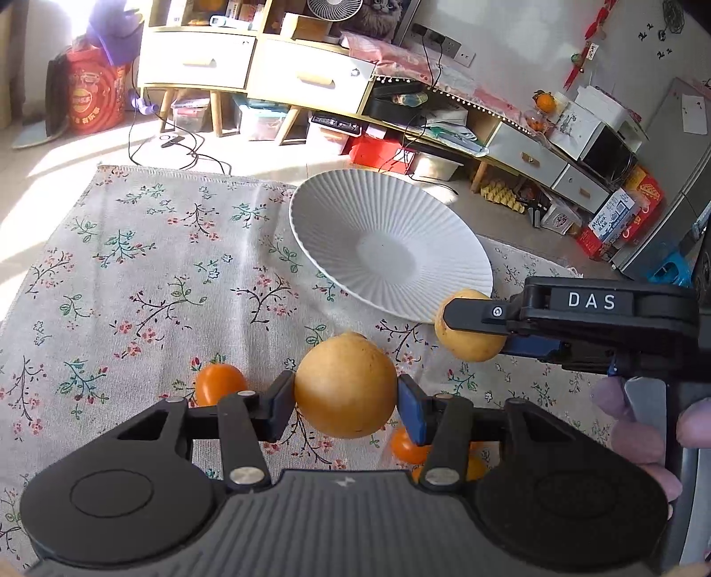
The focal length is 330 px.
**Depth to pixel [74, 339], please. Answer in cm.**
17.2 centimetres

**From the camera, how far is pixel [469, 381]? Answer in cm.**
26.2 centimetres

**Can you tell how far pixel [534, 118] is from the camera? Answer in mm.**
1172 millimetres

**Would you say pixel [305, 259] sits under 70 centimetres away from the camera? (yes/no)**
Yes

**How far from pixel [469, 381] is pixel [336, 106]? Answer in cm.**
100.8 centimetres

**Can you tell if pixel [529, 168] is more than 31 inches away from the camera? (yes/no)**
Yes

